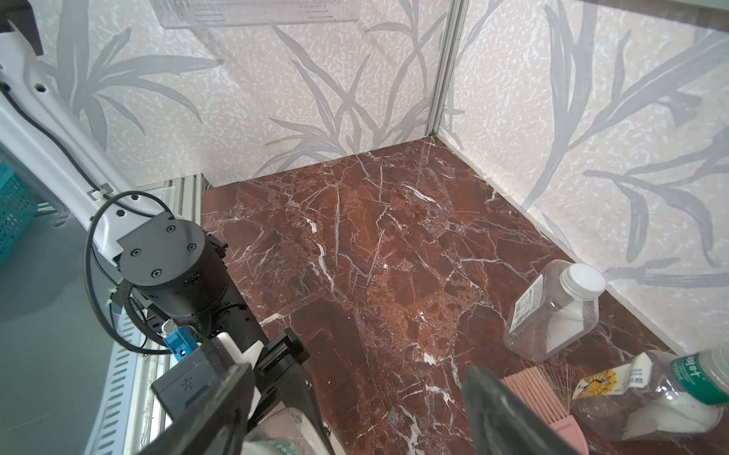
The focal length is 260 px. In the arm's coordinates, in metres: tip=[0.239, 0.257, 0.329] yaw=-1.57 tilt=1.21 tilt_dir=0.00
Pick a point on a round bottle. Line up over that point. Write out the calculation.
Round bottle: pixel (651, 397)
Going straight down, the gripper lands at: (356, 454)
Error right in the picture ≈ 0.312 m
Error up in the picture ≈ 0.038 m
Picture right, in the arm's axes = (cos(yaw), sin(yaw)) = (cos(-1.57), sin(-1.57)) = (0.001, -1.000)
Picture up, in the arm's axes = (-sin(yaw), cos(yaw)) = (1.000, 0.001)
Move = error right × picture right + error up × picture up = 0.312 × (0.001, -1.000) + 0.038 × (1.000, 0.001) = (0.038, -0.312) m
Target = tip + move = (0.239, 0.257) + (0.038, -0.312) = (0.277, -0.055) m
Distance to move = √(0.038² + (-0.312)²) = 0.314 m
Lined up before the move (within 0.02 m)? 0.314 ≥ 0.02, so no
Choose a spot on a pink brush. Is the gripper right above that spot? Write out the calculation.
Pink brush: pixel (529, 393)
Going straight down, the gripper lands at: (356, 454)
Error right in the picture ≈ 0.248 m
Error up in the picture ≈ 0.064 m
Picture right, in the arm's axes = (cos(yaw), sin(yaw)) = (cos(-1.57), sin(-1.57)) = (0.001, -1.000)
Picture up, in the arm's axes = (-sin(yaw), cos(yaw)) = (1.000, 0.001)
Move = error right × picture right + error up × picture up = 0.248 × (0.001, -1.000) + 0.064 × (1.000, 0.001) = (0.064, -0.248) m
Target = tip + move = (0.239, 0.257) + (0.064, -0.248) = (0.303, 0.009) m
Distance to move = √(0.064² + (-0.248)²) = 0.256 m
Lined up (within 0.02 m)? 0.256 ≥ 0.02, so no
